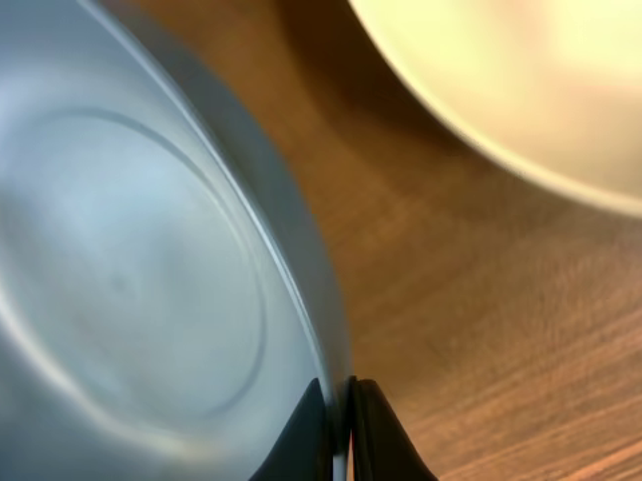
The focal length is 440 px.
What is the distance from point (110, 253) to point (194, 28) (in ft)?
0.312

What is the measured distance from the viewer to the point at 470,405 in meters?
0.170

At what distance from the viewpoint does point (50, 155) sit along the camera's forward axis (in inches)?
5.11

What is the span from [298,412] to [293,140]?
11.6cm

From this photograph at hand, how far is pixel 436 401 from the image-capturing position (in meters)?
0.174

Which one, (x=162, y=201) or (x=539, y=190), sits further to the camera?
(x=539, y=190)

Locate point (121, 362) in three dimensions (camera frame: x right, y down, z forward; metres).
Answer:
(-0.062, 0.038, 0.139)

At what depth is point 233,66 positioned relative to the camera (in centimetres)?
16.9

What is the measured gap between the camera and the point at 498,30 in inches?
5.46

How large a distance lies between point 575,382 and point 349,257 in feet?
0.322

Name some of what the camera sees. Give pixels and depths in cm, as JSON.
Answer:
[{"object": "cream bowl", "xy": [622, 80], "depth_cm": 13.4}]

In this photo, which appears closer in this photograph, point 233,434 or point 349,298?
point 233,434

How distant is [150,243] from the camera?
12.4 cm

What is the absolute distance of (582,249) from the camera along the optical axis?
0.147 meters

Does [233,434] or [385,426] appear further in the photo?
[233,434]

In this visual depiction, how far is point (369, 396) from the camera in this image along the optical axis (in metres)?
0.080

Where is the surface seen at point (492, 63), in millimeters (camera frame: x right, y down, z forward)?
(56, -57, 136)

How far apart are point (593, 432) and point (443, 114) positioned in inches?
5.46
